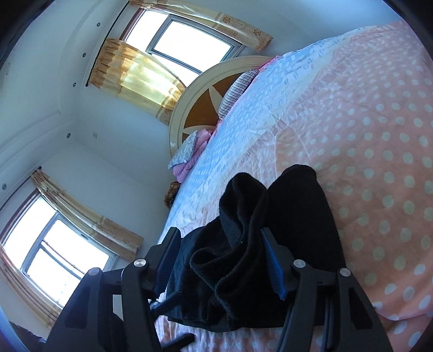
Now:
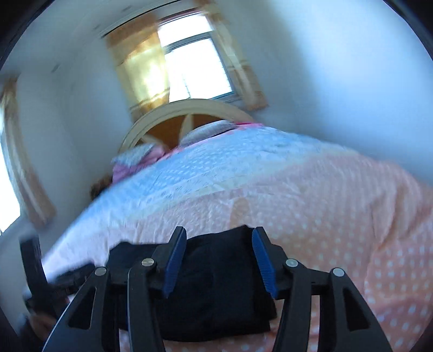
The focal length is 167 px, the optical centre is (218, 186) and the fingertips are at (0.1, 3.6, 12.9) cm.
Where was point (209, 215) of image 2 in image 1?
[259, 164]
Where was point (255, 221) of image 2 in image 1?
[305, 145]
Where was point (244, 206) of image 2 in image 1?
[290, 135]
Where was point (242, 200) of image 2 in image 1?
[286, 130]
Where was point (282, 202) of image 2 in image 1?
[327, 107]
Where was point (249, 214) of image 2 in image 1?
[297, 140]
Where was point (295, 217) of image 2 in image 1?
[349, 115]
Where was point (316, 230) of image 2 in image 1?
[382, 118]
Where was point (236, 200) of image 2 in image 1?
[280, 134]
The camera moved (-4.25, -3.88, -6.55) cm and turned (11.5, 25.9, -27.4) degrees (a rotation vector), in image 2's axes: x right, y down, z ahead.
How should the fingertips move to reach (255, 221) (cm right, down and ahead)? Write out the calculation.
In image 1: (305, 145)
Lens distortion: too large to triangulate
Estimated depth ≈ 29.2 cm
Right of the camera ≈ 6.6 cm
Down from the camera ≈ 6.2 cm
From the fingertips = (right, down, depth) − fingertips = (6.6, 6.2, 29.2) − (0.1, 3.6, 12.9) = (6.5, 2.6, 16.3) cm
Between the fingers? no
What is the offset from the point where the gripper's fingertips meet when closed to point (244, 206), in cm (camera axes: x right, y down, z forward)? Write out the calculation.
In image 1: (290, 135)
Lens distortion: too large to triangulate
Estimated depth ≈ 35.0 cm
Right of the camera ≈ 5.6 cm
Down from the camera ≈ 4.3 cm
From the fingertips = (right, down, depth) − fingertips = (5.6, 4.3, 35.0) − (0.1, 3.6, 12.9) = (5.5, 0.7, 22.1) cm
Between the fingers? no
